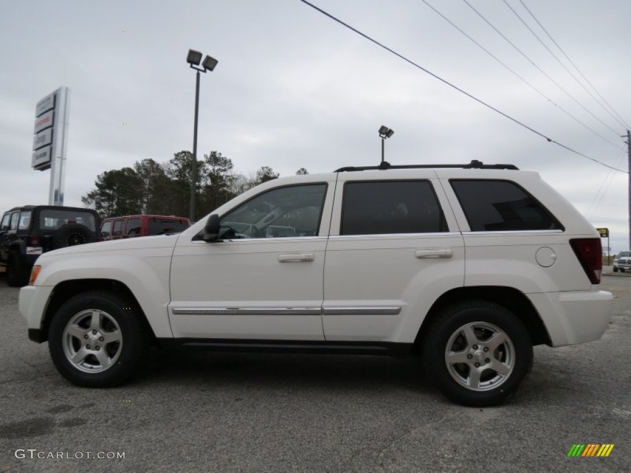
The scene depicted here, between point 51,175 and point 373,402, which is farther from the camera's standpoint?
point 51,175

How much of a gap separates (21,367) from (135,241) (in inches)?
77.2

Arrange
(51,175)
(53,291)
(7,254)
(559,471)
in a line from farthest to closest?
(51,175), (7,254), (53,291), (559,471)

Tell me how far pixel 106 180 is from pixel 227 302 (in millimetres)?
65405

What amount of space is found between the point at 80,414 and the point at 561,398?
372 cm

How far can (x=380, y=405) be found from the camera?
10.6ft

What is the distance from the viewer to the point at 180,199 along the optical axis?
47344 mm

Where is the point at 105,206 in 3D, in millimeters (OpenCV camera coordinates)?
(-30882, -4476, 61719)

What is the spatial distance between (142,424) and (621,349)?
211 inches

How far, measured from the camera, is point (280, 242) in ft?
11.1

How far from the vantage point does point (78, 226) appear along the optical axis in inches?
389

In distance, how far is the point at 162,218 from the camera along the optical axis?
12859 mm

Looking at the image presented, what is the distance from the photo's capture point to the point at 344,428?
285 cm

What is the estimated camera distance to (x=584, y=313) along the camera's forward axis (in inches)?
123

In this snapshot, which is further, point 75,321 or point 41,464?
point 75,321

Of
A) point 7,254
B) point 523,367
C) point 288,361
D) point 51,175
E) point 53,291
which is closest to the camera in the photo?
point 523,367

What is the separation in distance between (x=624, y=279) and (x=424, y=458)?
22751mm

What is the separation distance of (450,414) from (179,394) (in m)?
2.16

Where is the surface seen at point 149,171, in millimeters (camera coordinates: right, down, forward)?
(-22607, -8850, 57250)

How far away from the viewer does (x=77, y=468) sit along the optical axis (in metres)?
2.36

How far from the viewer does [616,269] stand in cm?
3152

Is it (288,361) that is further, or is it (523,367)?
(288,361)

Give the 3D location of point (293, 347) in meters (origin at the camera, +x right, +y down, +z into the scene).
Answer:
(-0.18, 0.89, 3.37)
